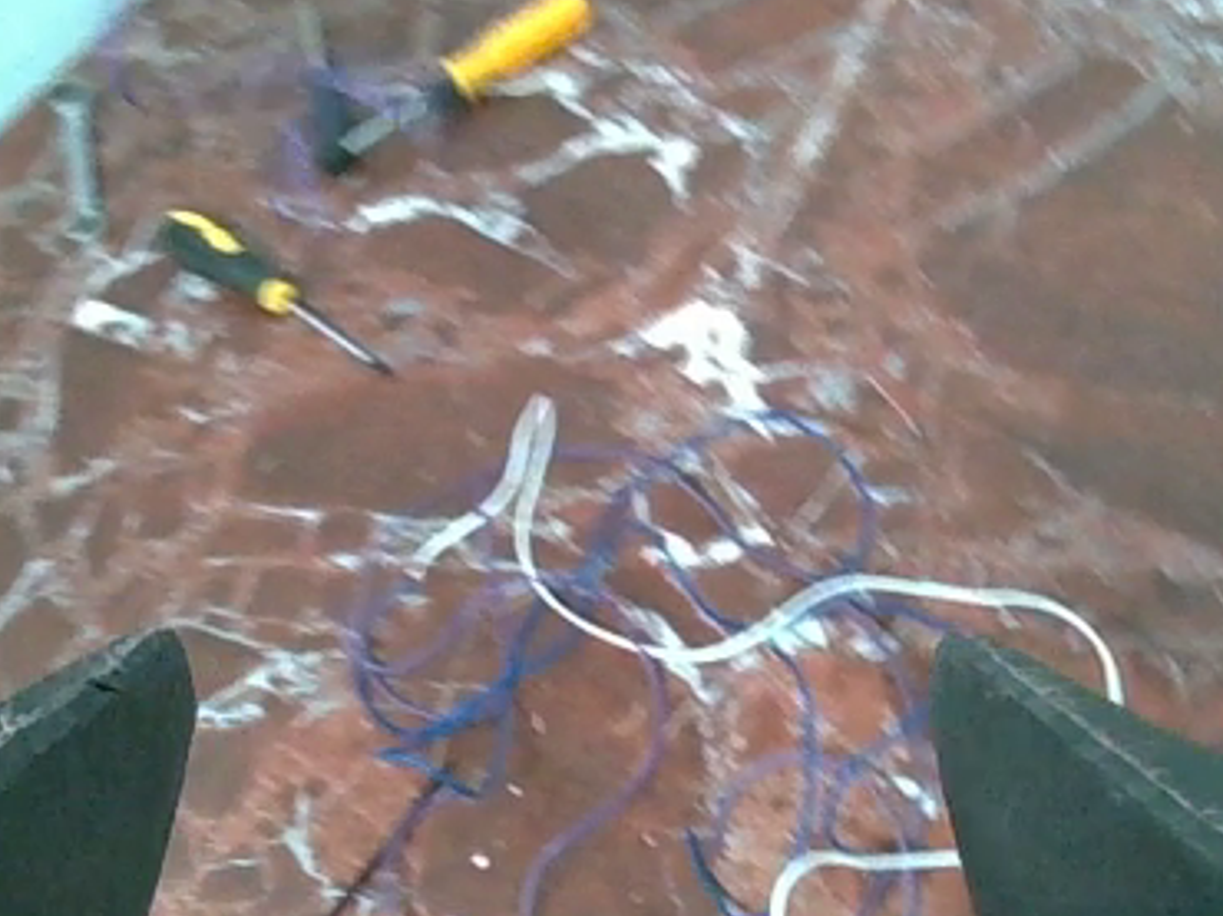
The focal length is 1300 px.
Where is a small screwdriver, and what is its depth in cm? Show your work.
Pixel: (553, 18)
Edges: (326, 162), (587, 0)
Size in the image = sqrt((587 - 326)^2 + (162 - 0)^2) = 307 px
Physical size: about 14.3 cm
Distance from the camera = focal length * physical size / size in the image = 1300 * 14.3 / 307 = 60.6 cm
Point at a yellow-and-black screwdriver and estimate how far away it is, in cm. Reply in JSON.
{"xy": [203, 243], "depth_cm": 58.3}
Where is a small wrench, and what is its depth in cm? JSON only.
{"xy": [71, 100], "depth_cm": 71.6}
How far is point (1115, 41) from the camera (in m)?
0.502
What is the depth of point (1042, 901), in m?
0.120
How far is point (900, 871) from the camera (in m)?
0.363
